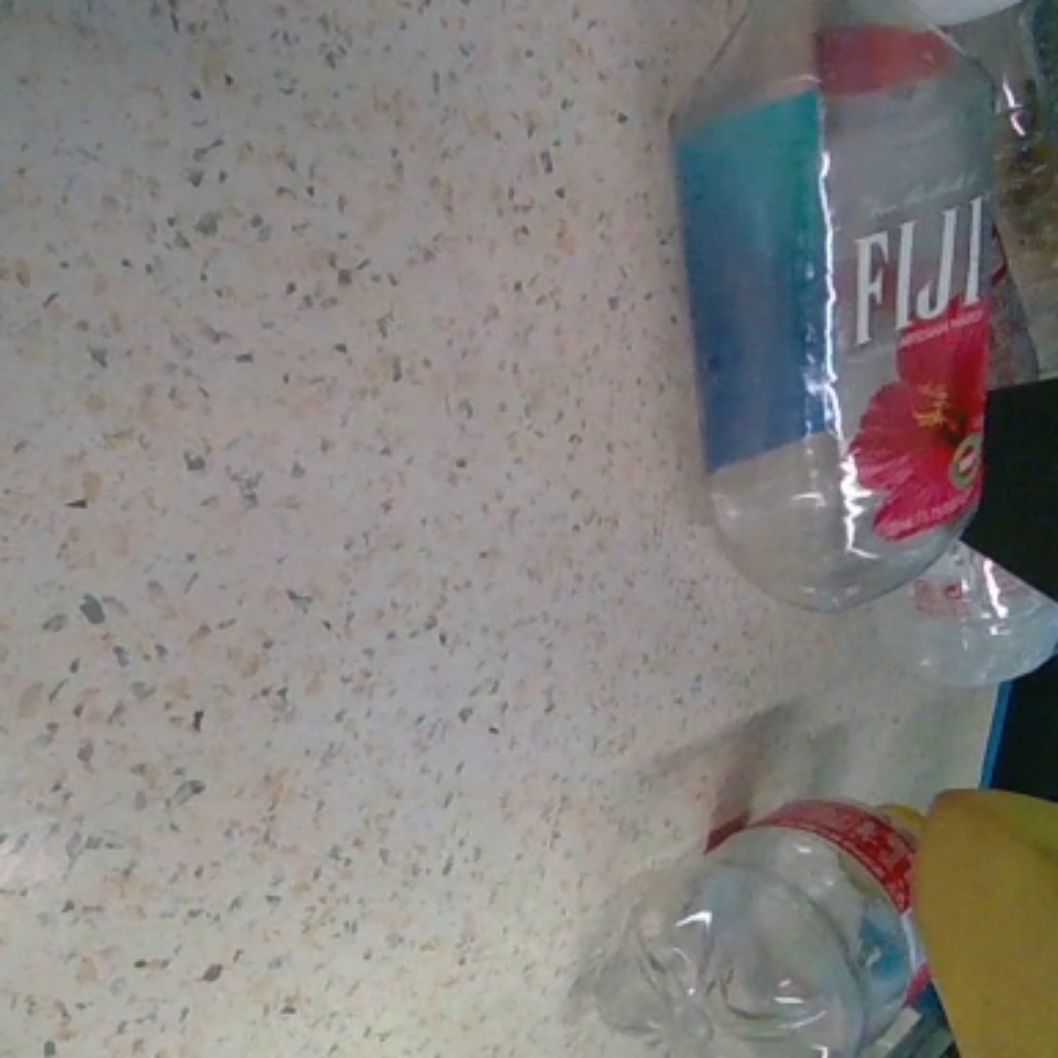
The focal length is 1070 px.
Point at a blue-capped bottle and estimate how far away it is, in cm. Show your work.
Position in the image: (836, 125)
Edge pixels: (682, 235), (991, 207)
Span in the image = √((991 - 682)² + (235 - 207)²) = 310 px
Actual span ≈ 6.2 cm
Depth = focal length · actual span / span in the image = 1070 · 6.2 / 310 = 21.4 cm
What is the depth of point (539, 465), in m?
0.23
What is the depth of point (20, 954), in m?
0.15
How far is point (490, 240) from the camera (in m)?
0.20
